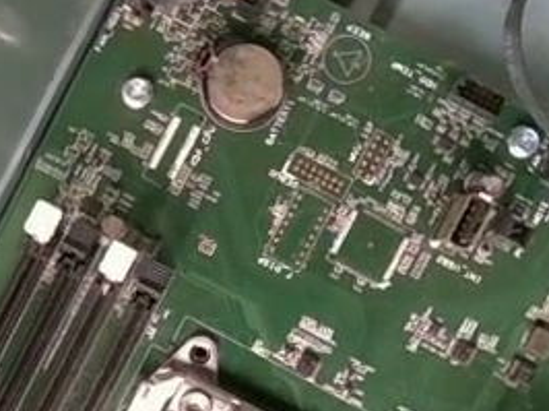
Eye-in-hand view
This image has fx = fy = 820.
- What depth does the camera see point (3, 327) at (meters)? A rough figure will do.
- 0.20 m
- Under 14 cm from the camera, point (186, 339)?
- No
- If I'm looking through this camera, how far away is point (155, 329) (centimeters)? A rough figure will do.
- 21 cm
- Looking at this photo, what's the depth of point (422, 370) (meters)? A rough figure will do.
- 0.22 m
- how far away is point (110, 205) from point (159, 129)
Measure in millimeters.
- 24 mm
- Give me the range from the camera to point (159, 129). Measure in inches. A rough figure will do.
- 8 in
